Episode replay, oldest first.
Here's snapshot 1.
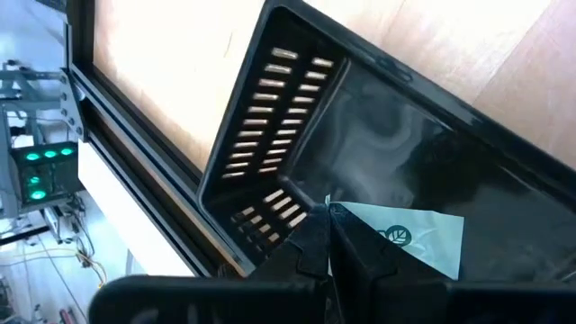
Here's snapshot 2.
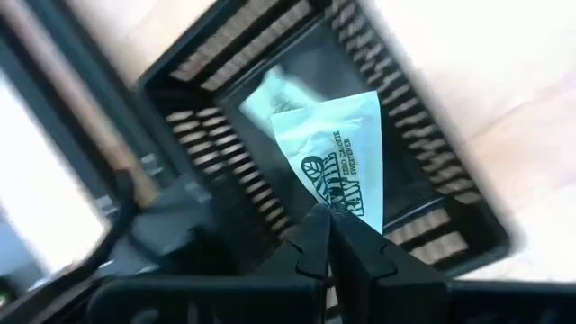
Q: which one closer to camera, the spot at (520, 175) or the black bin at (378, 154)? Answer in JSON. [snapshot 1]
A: {"result": "spot at (520, 175)"}
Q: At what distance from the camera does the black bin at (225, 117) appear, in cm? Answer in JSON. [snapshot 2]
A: {"result_cm": 19.4}
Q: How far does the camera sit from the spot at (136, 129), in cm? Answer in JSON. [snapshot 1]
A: {"result_cm": 26.4}
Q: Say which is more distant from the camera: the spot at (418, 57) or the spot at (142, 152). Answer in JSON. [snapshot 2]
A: {"result": "spot at (142, 152)"}
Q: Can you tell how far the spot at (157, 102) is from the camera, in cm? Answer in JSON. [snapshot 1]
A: {"result_cm": 26.1}
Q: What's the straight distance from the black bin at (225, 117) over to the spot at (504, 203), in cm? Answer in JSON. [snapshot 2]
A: {"result_cm": 17.4}
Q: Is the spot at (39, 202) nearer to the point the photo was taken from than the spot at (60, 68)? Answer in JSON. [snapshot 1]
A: {"result": false}
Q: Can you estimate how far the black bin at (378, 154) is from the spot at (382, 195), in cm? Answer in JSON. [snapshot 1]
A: {"result_cm": 2.2}
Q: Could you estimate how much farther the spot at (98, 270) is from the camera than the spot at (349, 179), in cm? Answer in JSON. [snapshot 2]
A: {"result_cm": 2.3}
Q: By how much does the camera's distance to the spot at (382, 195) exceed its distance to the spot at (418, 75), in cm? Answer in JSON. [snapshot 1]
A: {"result_cm": 6.8}
